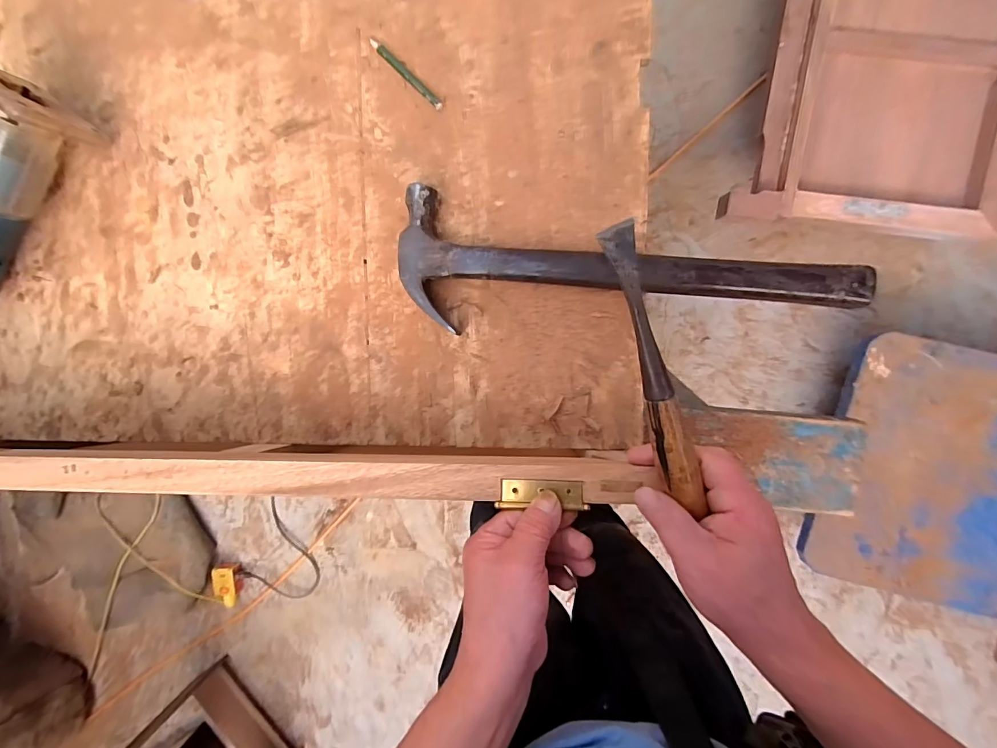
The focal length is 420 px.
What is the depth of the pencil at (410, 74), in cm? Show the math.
Opposite edges: (370, 38), (441, 107)
True size across the view ≈ 9.3 cm
Size in the image = √((441 − 370)² + (107 − 38)²) = 99 px
Distance from the camera = focal length × true size / size in the image = 420 × 9.3 / 99 = 39.5 cm
